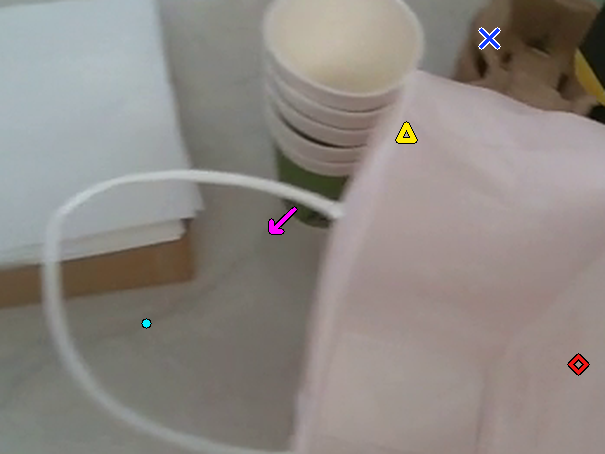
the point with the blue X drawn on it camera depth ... 48.2 centimeters
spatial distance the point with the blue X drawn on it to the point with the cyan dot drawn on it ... 31.1 centimeters
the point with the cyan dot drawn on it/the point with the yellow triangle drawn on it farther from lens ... The point with the cyan dot drawn on it
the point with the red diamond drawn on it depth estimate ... 30.6 centimeters
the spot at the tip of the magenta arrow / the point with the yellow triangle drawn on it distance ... 25.8 centimeters
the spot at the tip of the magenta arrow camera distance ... 51.2 centimeters
